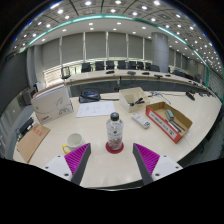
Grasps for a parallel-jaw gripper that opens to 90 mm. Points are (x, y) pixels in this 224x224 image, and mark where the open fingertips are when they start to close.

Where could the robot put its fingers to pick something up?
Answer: [[104, 124], [124, 119]]

